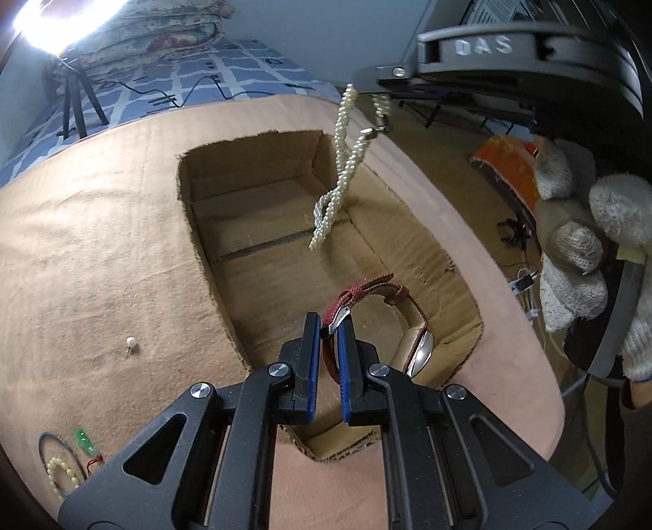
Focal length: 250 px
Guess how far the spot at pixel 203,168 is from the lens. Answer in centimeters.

It's roughly 22.0 cm from the lens.

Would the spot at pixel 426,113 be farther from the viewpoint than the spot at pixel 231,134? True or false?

true

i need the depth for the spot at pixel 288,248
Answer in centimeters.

Approximately 23.7 cm.

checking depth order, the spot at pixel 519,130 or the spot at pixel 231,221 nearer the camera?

The spot at pixel 231,221 is closer.

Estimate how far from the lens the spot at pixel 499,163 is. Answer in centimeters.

119.9 cm, roughly.

